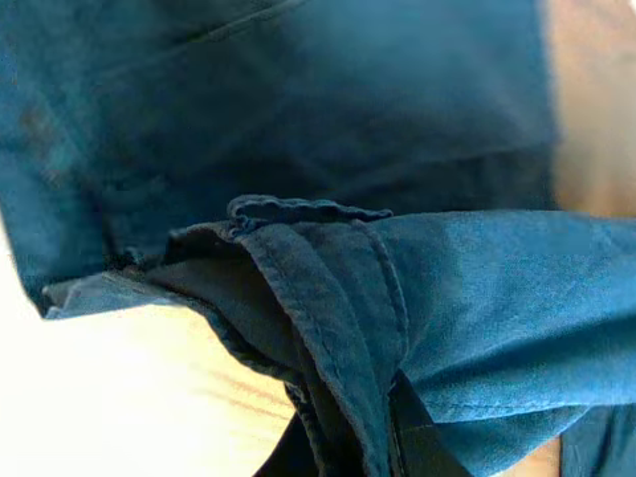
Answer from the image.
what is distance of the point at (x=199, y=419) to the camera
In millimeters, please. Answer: The point at (x=199, y=419) sits about 297 mm away.
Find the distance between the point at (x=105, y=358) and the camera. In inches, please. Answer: 10.5 in, roughly.
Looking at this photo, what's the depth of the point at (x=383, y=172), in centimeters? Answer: It's about 35.1 cm away.
